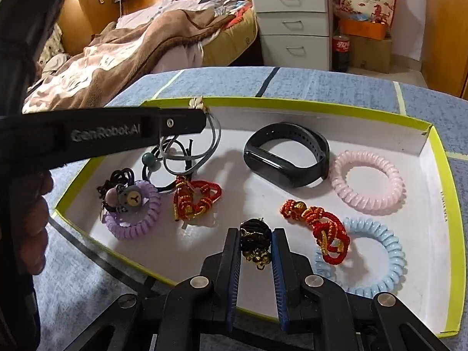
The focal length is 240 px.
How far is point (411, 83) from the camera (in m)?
1.138
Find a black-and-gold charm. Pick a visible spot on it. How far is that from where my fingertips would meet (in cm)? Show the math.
Where the fingertips would meet: at (255, 242), depth: about 12.9 cm
Black-and-gold charm: at (253, 244), depth: about 11.9 cm
Ahead = object depth - fingertip depth = 11.9 - 12.9 = -1.0 cm
Right of the fingertips: about -0.1 cm
Down from the fingertips: about -0.2 cm
Distance = sqrt(ahead^2 + right^2 + down^2) = sqrt((-1.0)^2 + (-0.1)^2 + (-0.2)^2) = 1.0 cm
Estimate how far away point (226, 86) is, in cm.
27.7
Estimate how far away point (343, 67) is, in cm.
125.6
